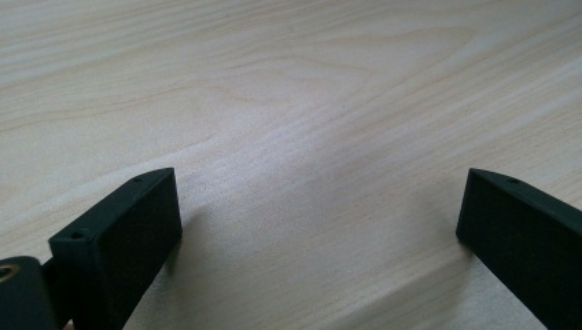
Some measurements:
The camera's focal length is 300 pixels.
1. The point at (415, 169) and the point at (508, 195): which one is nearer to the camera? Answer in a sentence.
The nearer to the camera, of the point at (415, 169) and the point at (508, 195), is the point at (508, 195).
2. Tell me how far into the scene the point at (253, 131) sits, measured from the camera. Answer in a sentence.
The distance from the camera to the point at (253, 131) comes out to 16.0 centimetres.
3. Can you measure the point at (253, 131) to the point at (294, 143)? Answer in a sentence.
The point at (253, 131) and the point at (294, 143) sit about 2.3 centimetres from each other.
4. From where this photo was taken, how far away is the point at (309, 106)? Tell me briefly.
The point at (309, 106) is at a depth of 16.7 centimetres.
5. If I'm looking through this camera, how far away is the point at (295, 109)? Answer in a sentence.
From the viewpoint of this photo, the point at (295, 109) is 16.6 centimetres away.
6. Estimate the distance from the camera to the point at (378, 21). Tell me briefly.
The point at (378, 21) sits 20.0 centimetres from the camera.
